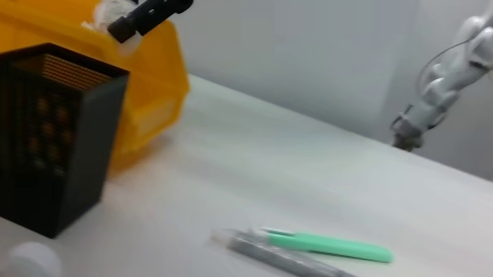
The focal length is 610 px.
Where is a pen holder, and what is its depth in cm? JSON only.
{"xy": [54, 98], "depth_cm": 39.7}
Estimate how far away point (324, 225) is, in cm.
54.9
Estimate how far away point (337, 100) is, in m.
0.886
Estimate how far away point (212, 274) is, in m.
0.432
